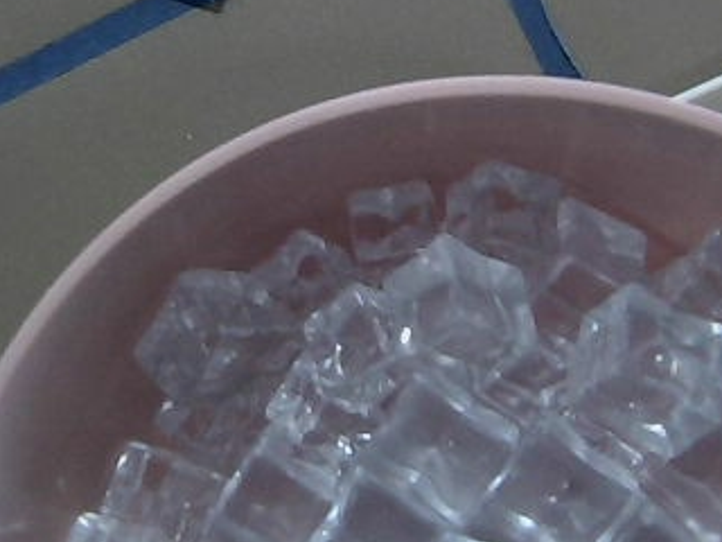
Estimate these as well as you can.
In the real scene, point (626, 5) and point (213, 202) are separated by 12.9 centimeters, point to point.
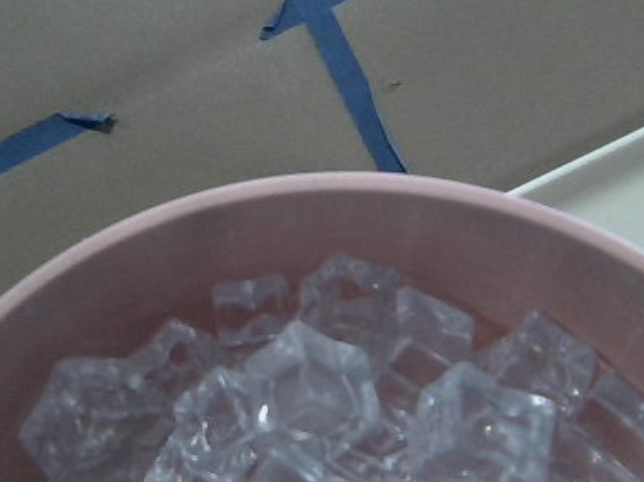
In the real scene, point (42, 315) and point (76, 407) are separated by 2.4 centimeters, point to point.
